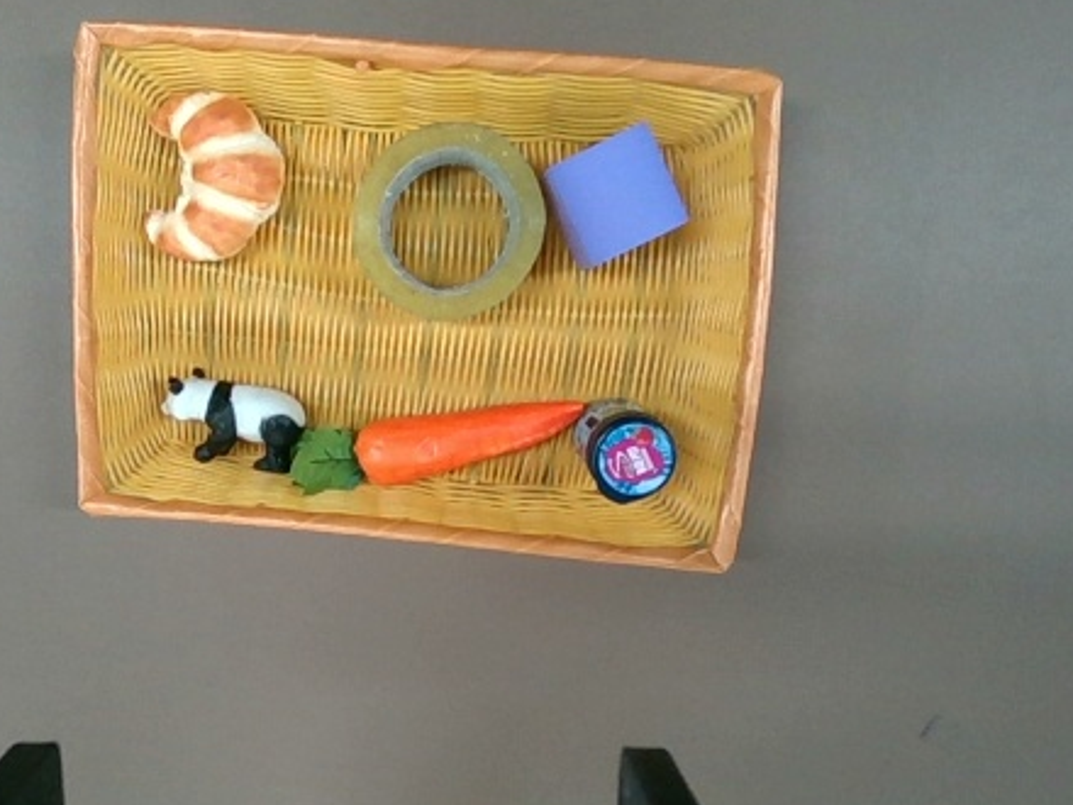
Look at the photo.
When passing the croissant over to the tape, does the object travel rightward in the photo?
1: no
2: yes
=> 2: yes
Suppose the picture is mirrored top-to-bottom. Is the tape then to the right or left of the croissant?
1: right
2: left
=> 1: right
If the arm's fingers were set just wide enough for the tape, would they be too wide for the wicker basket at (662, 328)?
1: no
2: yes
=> 1: no
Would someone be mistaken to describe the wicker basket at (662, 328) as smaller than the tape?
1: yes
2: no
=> 1: yes
